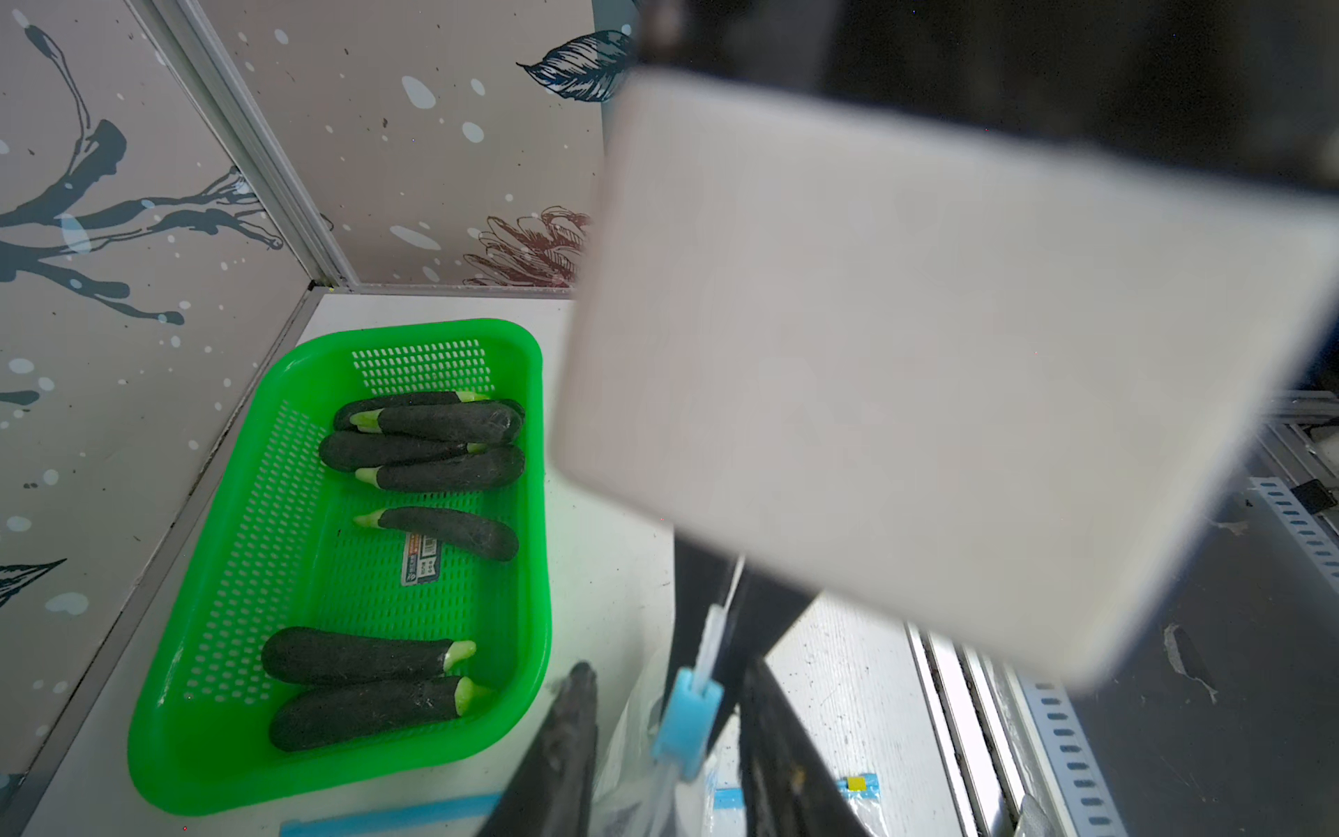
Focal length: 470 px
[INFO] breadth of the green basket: 26.3 cm.
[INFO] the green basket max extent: 37.7 cm.
